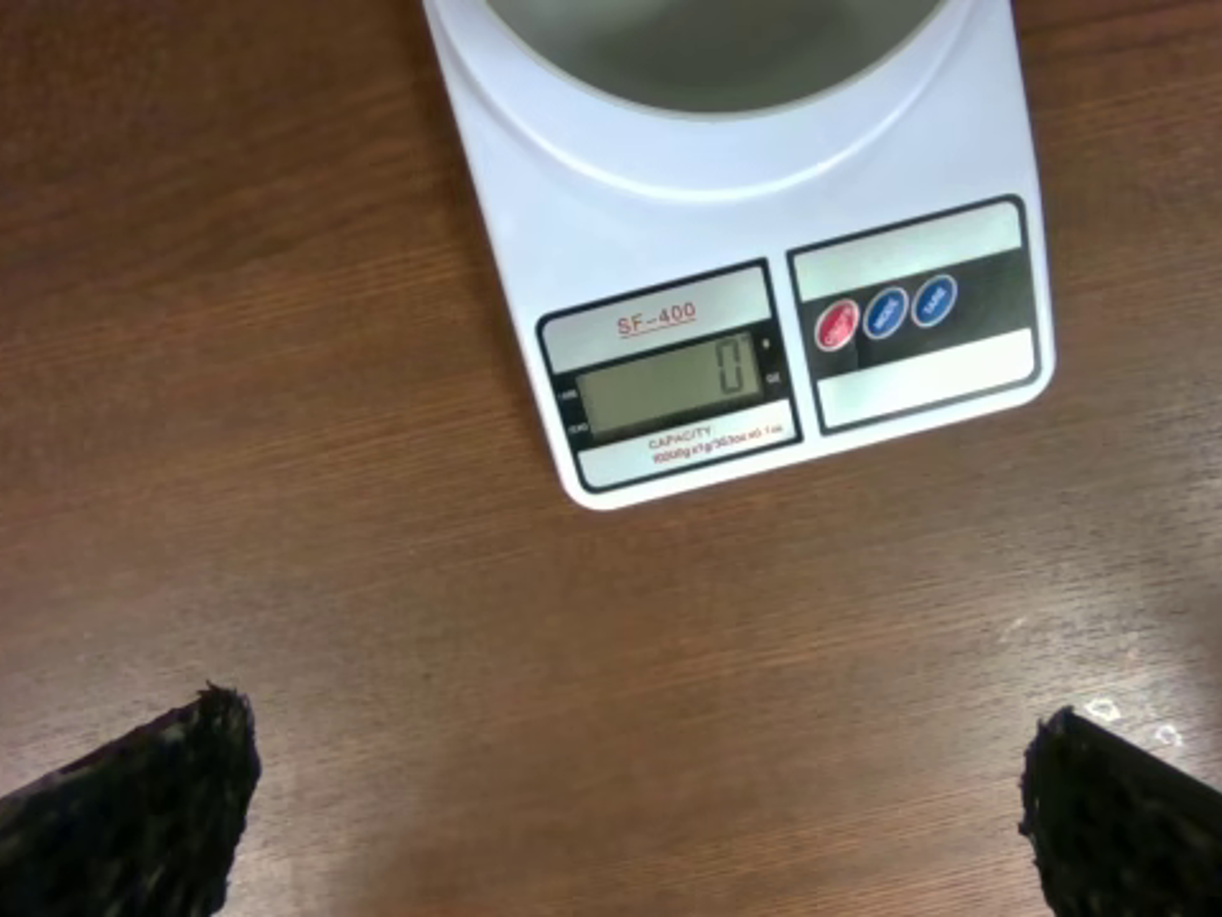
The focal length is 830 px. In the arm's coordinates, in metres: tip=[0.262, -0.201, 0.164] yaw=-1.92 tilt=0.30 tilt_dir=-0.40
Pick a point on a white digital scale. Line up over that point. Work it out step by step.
White digital scale: at (752, 156)
Spot straight below the gripper: (643, 492)
Gap right in the picture ≈ 0.027 m
Gap up in the picture ≈ 0.094 m
Picture right, in the arm's axes = (cos(yaw), sin(yaw)) = (cos(-1.92), sin(-1.92)) = (-0.342, -0.940)
Picture up, in the arm's axes = (-sin(yaw), cos(yaw)) = (0.940, -0.342)
Move = gap right × picture right + gap up × picture up = 0.027 × (-0.342, -0.940) + 0.094 × (0.940, -0.342) = (0.079, -0.058) m
New position = tip + move = (0.262, -0.201) + (0.079, -0.058) = (0.341, -0.259) m
Distance to move = √(0.079² + (-0.058)²) = 0.098 m
Lined up already (within 0.02 m)? 0.098 ≥ 0.02, so no
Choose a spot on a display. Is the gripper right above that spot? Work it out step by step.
Display: at (686, 380)
Spot straight below the gripper: (643, 492)
Gap right in the picture ≈ 0.012 m
Gap up in the picture ≈ 0.034 m
Picture right, in the arm's axes = (cos(yaw), sin(yaw)) = (cos(-1.92), sin(-1.92)) = (-0.342, -0.940)
Picture up, in the arm's axes = (-sin(yaw), cos(yaw)) = (0.940, -0.342)
Move = gap right × picture right + gap up × picture up = 0.012 × (-0.342, -0.940) + 0.034 × (0.940, -0.342) = (0.028, -0.023) m
New position = tip + move = (0.262, -0.201) + (0.028, -0.023) = (0.290, -0.224) m
Distance to move = √(0.028² + (-0.023)²) = 0.036 m
Lined up (within 0.02 m)? 0.036 ≥ 0.02, so no
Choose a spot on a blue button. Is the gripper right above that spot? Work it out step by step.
Blue button: at (940, 291)
Spot straight below the gripper: (643, 492)
Gap right in the picture ≈ 0.085 m
Gap up in the picture ≈ 0.061 m
Picture right, in the arm's axes = (cos(yaw), sin(yaw)) = (cos(-1.92), sin(-1.92)) = (-0.342, -0.940)
Picture up, in the arm's axes = (-sin(yaw), cos(yaw)) = (0.940, -0.342)
Move = gap right × picture right + gap up × picture up = 0.085 × (-0.342, -0.940) + 0.061 × (0.940, -0.342) = (0.028, -0.101) m
New position = tip + move = (0.262, -0.201) + (0.028, -0.101) = (0.290, -0.302) m
Distance to move = √(0.028² + (-0.101)²) = 0.105 m
Lined up (within 0.02 m)? 0.105 ≥ 0.02, so no
